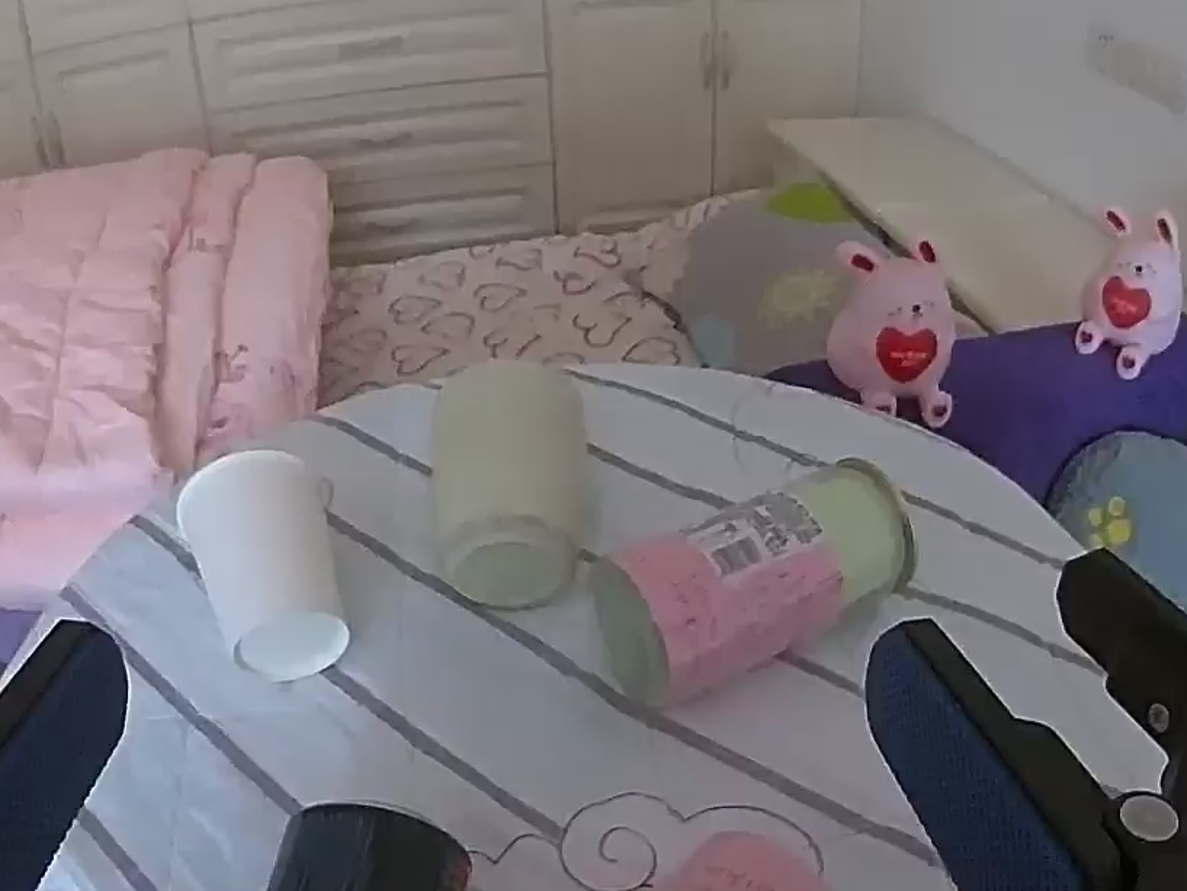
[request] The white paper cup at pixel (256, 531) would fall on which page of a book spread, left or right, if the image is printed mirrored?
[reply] Right
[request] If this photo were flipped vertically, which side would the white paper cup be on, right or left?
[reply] Left
